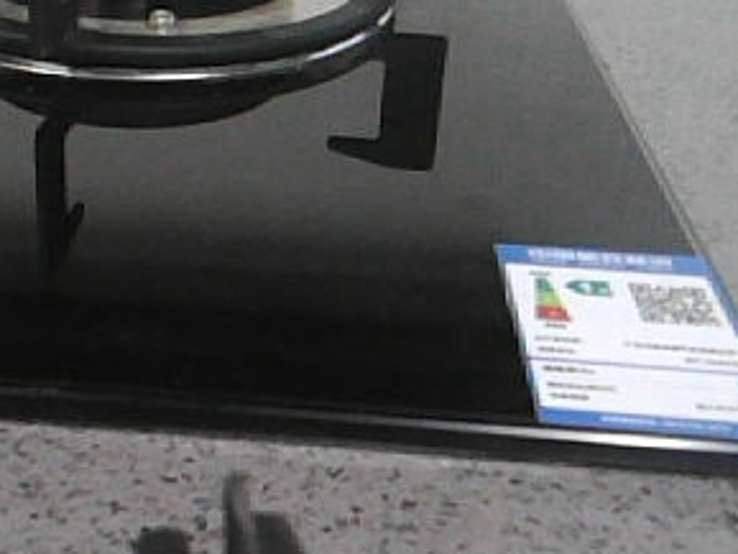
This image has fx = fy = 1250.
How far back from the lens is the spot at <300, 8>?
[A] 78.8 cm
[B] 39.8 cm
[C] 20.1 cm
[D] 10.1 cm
B
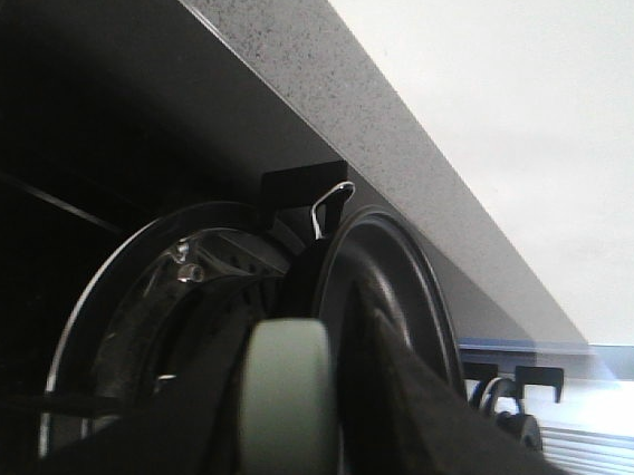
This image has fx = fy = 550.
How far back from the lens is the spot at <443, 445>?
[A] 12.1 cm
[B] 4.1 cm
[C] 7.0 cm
C
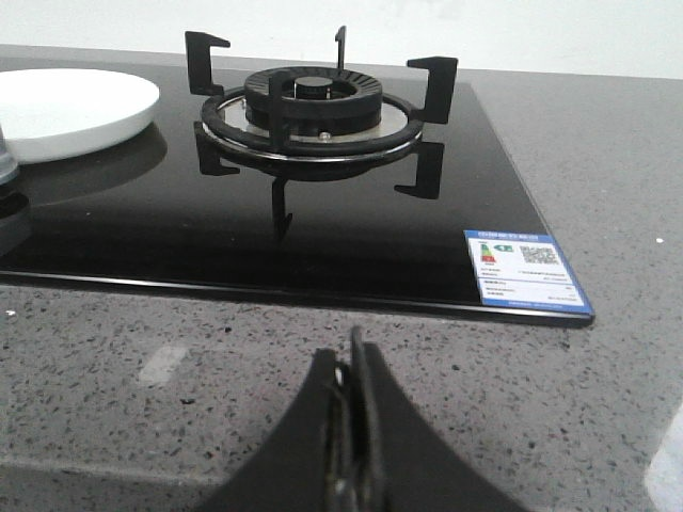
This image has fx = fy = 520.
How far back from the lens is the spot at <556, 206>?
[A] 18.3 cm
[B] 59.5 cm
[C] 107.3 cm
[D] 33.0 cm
D
